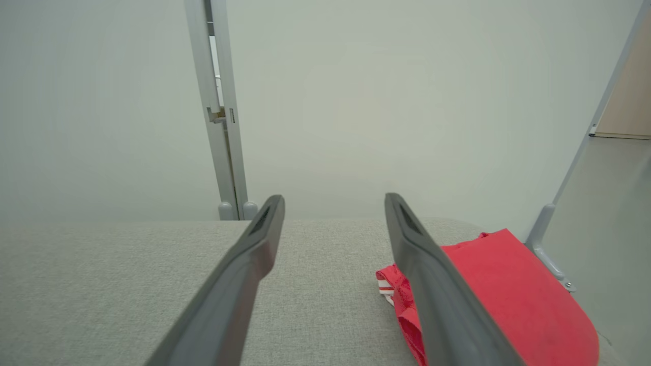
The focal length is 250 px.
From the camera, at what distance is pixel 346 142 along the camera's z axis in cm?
65.6

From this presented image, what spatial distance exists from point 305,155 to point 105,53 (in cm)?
50.3

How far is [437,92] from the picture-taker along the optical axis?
0.615 meters

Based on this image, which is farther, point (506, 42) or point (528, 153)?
point (528, 153)

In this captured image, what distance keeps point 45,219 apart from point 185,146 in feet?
1.711

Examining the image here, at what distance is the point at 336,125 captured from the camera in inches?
25.05

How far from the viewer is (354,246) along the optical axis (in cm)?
37.1

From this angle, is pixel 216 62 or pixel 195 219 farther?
pixel 195 219

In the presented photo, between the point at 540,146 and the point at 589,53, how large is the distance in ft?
0.804

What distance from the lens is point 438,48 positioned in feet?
1.876

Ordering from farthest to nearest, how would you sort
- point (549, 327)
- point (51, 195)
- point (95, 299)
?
point (51, 195) → point (95, 299) → point (549, 327)

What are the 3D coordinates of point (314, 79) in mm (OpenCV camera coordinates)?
(-23, -237, 588)

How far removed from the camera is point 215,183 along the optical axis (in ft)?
2.255

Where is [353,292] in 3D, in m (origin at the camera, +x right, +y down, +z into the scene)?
(0.034, 0.130, 0.293)

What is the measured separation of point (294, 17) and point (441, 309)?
612 millimetres

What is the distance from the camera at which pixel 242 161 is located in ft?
2.181

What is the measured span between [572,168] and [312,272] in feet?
2.826

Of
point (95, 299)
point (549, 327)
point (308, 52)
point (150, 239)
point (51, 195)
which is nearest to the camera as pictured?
point (549, 327)

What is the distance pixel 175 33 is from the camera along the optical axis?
52.9cm

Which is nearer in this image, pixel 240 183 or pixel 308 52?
pixel 308 52

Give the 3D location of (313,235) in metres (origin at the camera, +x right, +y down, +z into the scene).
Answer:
(-0.018, 0.086, 0.395)

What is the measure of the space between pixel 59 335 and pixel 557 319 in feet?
1.555

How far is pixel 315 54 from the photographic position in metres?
0.565
